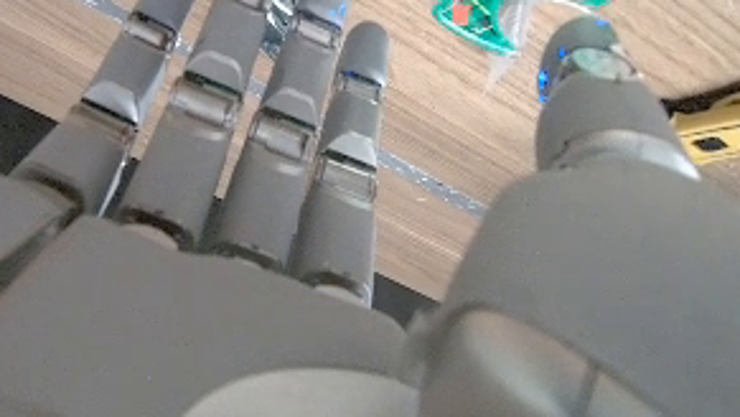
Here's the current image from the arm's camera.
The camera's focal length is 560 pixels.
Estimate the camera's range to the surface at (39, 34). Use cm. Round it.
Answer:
The surface at (39, 34) sits about 33 cm away.
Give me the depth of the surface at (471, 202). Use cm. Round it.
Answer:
Roughly 40 cm from the viewpoint.
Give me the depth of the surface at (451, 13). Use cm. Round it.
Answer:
Depth: 18 cm.
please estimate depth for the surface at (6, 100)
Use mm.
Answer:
Close to 487 mm.
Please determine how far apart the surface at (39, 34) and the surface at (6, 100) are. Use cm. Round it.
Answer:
Roughly 20 cm.
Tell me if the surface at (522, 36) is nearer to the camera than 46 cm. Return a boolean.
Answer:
True
